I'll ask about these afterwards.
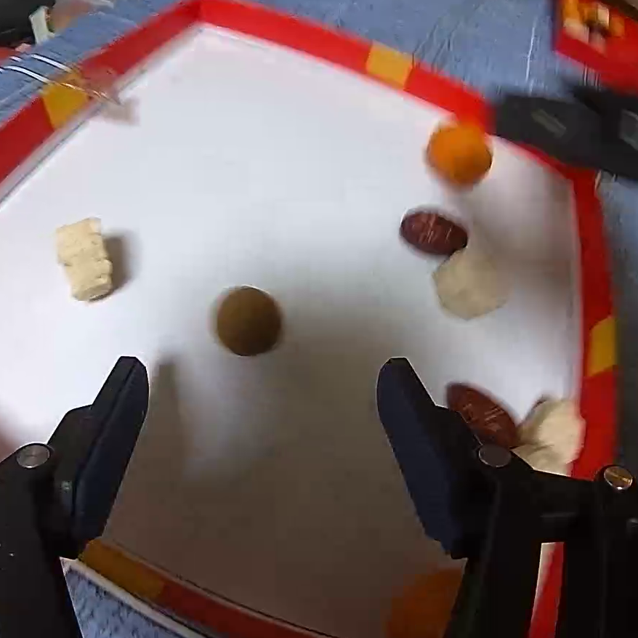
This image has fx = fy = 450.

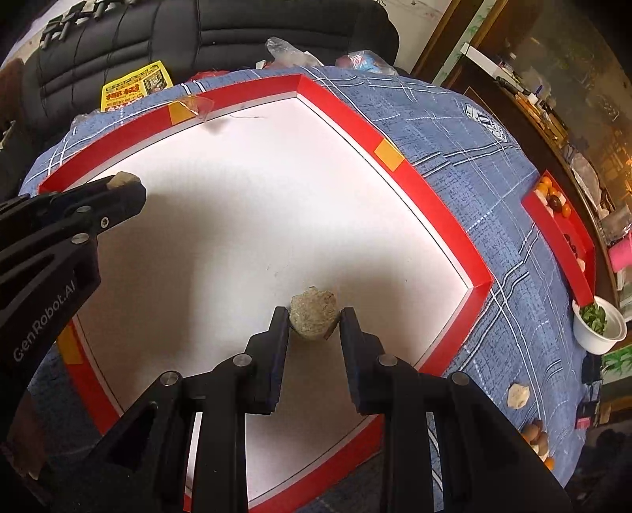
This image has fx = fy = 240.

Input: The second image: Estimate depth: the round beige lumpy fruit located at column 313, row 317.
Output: I'd say 10.8 cm.
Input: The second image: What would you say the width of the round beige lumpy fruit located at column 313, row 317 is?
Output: roughly 2.3 cm
